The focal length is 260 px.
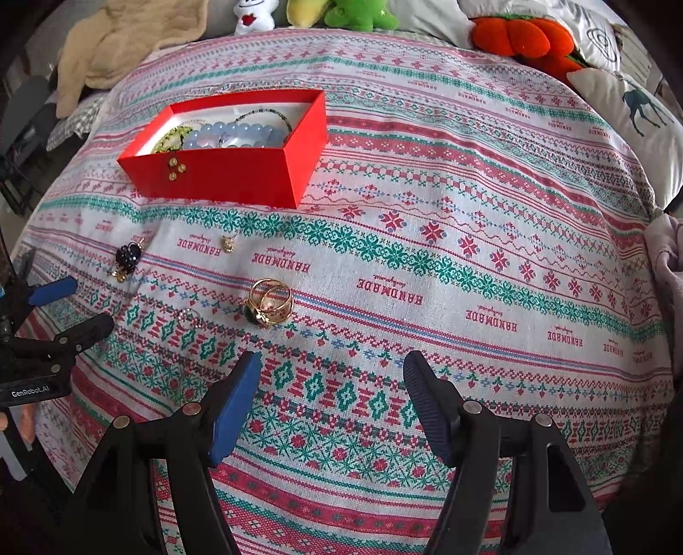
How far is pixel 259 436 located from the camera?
115 millimetres

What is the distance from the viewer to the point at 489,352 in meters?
0.140

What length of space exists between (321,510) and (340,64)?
46.7cm

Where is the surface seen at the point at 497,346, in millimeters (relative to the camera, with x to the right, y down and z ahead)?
(104, 37, 140)

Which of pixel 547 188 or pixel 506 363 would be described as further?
pixel 547 188

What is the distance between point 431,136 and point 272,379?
0.246m

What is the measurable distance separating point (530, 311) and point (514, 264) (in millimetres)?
38

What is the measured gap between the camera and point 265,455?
111mm

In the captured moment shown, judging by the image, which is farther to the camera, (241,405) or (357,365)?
(357,365)

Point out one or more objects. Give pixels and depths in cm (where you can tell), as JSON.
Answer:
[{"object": "thin silver ring", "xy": [190, 317]}, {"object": "small gold stud", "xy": [229, 243], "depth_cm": 17.5}, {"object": "red box", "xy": [230, 170], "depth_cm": 16.2}, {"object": "orange pumpkin cushion", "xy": [525, 38]}, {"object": "beige blanket", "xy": [119, 46]}, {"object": "deer pillow", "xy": [636, 111]}]

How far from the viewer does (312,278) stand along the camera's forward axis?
0.159 m

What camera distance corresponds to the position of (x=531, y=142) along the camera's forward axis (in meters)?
0.221

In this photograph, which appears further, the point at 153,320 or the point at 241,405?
the point at 153,320

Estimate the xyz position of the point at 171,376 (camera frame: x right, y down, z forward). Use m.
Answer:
(-0.103, 0.056, 0.137)

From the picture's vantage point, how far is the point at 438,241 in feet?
0.536

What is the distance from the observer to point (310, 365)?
0.140m

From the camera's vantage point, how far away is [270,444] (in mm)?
114

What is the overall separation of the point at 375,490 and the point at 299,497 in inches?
1.55
